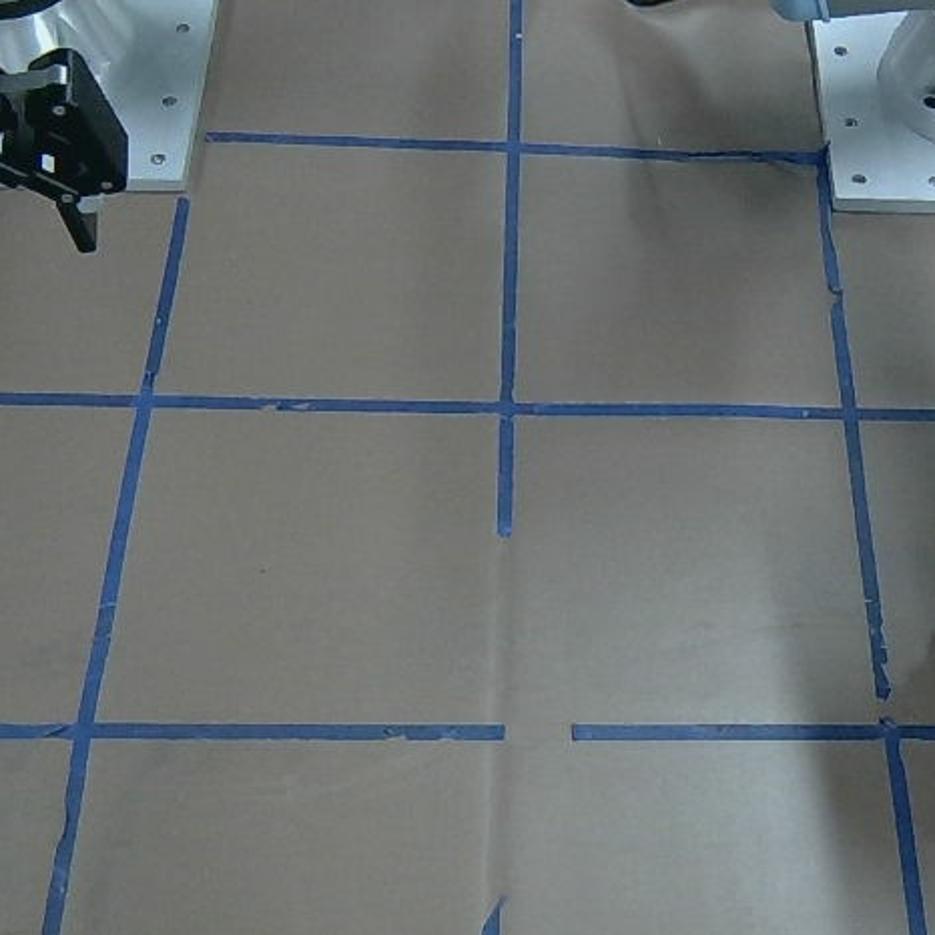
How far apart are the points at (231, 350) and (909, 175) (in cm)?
52.9
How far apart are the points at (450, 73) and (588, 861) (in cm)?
65.0
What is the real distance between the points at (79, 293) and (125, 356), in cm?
6.3
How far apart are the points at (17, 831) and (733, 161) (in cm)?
69.7
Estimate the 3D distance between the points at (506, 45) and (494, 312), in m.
0.276
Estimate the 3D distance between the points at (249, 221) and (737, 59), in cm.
41.9
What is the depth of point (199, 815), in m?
0.823
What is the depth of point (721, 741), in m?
0.858
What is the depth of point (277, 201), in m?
1.052
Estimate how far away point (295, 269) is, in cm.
102.9
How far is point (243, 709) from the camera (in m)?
0.855
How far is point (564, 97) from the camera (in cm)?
112.0
